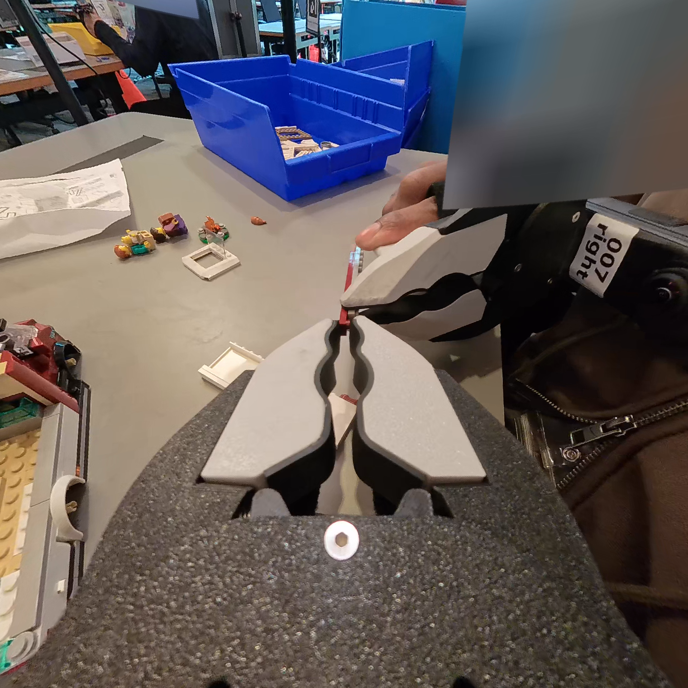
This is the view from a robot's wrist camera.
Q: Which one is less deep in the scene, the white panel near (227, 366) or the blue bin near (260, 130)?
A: The white panel.
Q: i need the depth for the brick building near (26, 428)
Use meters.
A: 0.159 m.
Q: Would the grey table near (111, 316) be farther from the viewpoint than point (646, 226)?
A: Yes.
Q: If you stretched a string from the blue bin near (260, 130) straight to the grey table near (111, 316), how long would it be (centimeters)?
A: 25.7 cm.
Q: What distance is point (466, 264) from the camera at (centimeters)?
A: 15.0 cm.
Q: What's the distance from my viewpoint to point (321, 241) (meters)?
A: 0.329 m.
